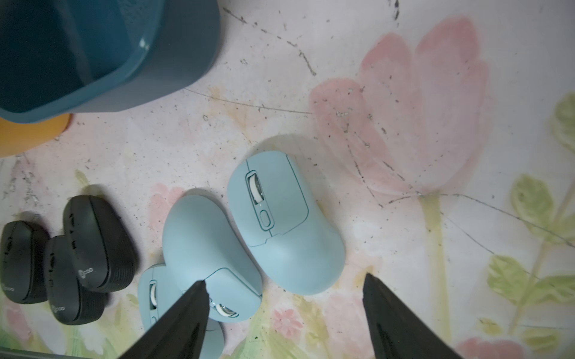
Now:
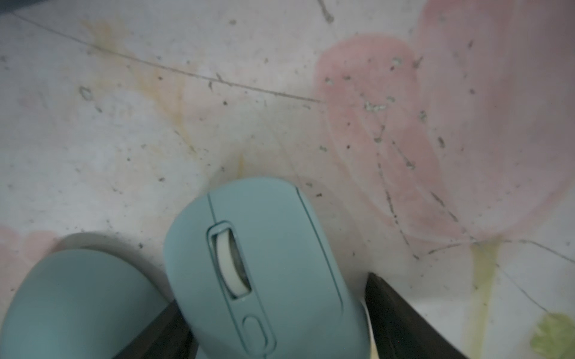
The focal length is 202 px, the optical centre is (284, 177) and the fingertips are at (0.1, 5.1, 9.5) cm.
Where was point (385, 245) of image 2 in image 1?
[359, 196]
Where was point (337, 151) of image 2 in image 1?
[323, 139]
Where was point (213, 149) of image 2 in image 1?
[259, 141]
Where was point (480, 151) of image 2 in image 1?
[410, 134]
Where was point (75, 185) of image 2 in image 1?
[195, 162]
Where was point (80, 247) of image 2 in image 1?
[193, 196]
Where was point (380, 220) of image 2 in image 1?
[353, 180]
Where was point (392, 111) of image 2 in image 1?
[352, 115]
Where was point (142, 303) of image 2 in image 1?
[221, 224]
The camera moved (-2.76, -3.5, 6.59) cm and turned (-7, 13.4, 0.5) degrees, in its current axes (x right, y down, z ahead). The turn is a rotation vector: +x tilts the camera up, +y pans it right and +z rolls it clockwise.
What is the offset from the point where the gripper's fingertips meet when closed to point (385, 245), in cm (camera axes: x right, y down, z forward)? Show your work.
In image 1: (359, 196)
Lens distortion: small
Corrected for the turn = (359, 196) rotated by (7, -13.4, -0.5) degrees = (309, 170)
Disparity in x = 309 - 385 = -76 px
Pixels from centre = 309 - 284 = 25 px
Depth = (focal length * move right - pixels from centre * move ahead) / disparity = (202 * (-2.76) - 25 * 6.59) / (-76) = (-557.52 - 164.75) / (-76) = -722.27 / (-76) = 9.5 cm
Right of the camera ≈ 4.8 cm
Down from the camera ≈ 3.0 cm
From the fingertips = (right, down, depth) - fingertips = (4.8, 3.0, 9.5) - (0.1, 5.1, 9.5) = (4.7, -2.1, 0.0) cm
If I closed now, would that point be between the fingertips? no
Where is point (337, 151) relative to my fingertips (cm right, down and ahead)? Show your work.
In image 1: (323, 139)
Lens distortion: small
Corrected for the turn = (323, 139) rotated by (7, -13.4, -0.5) degrees = (275, 113)
Disparity in x = 275 - 337 = -62 px
Pixels from centre = 275 - 284 = -9 px
Depth = (focal length * move right - pixels from centre * move ahead) / disparity = (202 * (-2.76) - (-9) * 6.59) / (-62) = (-557.52 - (-59.31)) / (-62) = -498.21 / (-62) = 8.0 cm
Right of the camera = (x - centre x) * depth / focal length = (337 - 284) * 8.0 / 202 = 2.1 cm
Down from the camera = (y - centre y) * depth / focal length = (151 - 177) * 8.0 / 202 = -1.0 cm
From the fingertips = (right, down, depth) - fingertips = (2.1, -1.0, 8.0) - (0.1, 5.1, 9.5) = (2.0, -6.1, -1.5) cm
If I closed now, would that point be between the fingertips? no
